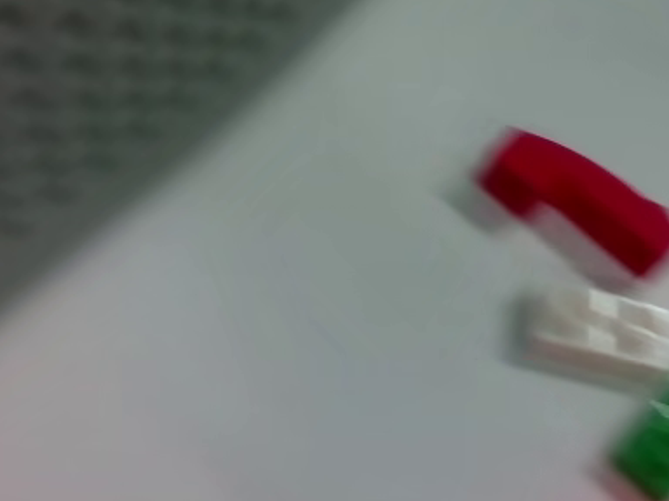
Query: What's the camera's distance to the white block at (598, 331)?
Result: approximately 235 mm
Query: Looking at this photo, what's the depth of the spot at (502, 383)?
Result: approximately 238 mm
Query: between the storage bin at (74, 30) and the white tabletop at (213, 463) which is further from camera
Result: the white tabletop
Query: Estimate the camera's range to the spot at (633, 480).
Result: approximately 229 mm
